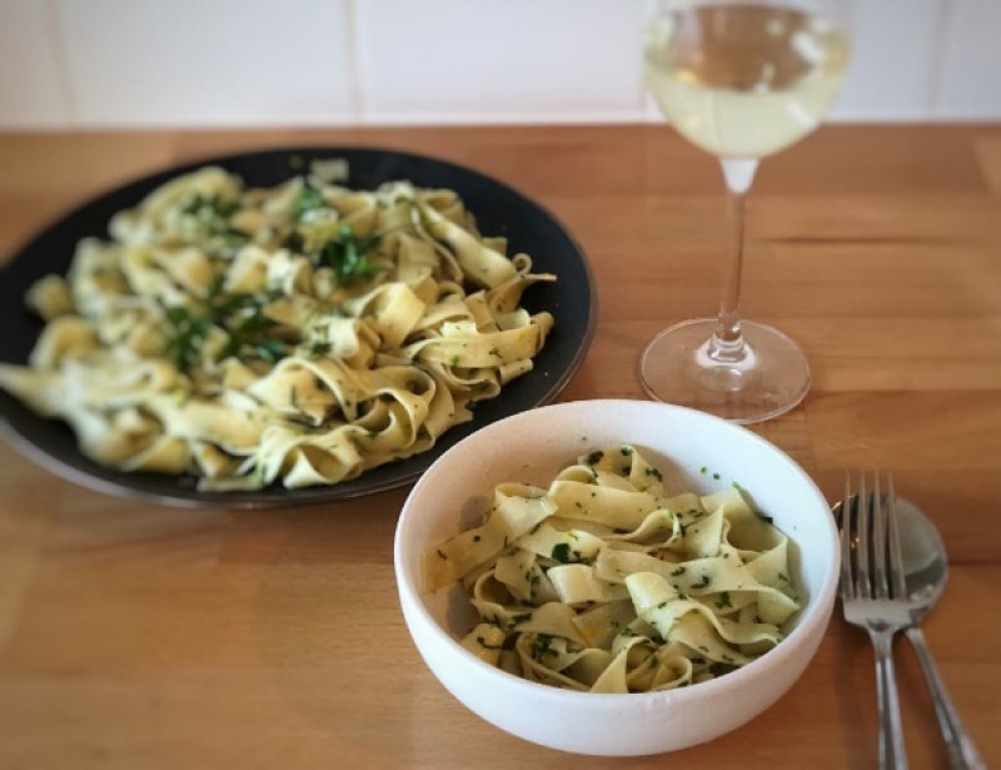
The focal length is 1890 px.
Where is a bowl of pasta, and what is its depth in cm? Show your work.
Location: (616, 576)
Edges: (398, 569), (833, 580)
Apparent span = √((833 − 398)² + (580 − 569)²) = 435 px
Real span ≈ 15.1 cm
Depth = focal length × real span / apparent span = 1890 × 15.1 / 435 = 65.6 cm
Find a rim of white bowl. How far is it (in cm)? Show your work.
Location: (573, 695)
Edges: (393, 545), (836, 590)
Apparent span = √((836 − 393)² + (590 − 545)²) = 445 px
Real span ≈ 14.4 cm
Depth = focal length × real span / apparent span = 1890 × 14.4 / 445 = 61.2 cm
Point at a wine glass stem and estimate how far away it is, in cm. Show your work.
Location: (733, 272)
Edges: (726, 362), (741, 159)
Apparent span = √((741 − 726)² + (362 − 159)²) = 204 px
Real span ≈ 8.4 cm
Depth = focal length × real span / apparent span = 1890 × 8.4 / 204 = 77.8 cm
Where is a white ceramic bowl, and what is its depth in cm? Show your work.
Location: (668, 453)
Edges: (398, 577), (837, 562)
Apparent span = √((837 − 398)² + (577 − 562)²) = 439 px
Real span ≈ 15.2 cm
Depth = focal length × real span / apparent span = 1890 × 15.2 / 439 = 65.4 cm
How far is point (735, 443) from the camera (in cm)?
68.9
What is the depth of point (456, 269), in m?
0.846
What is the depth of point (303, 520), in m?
0.737
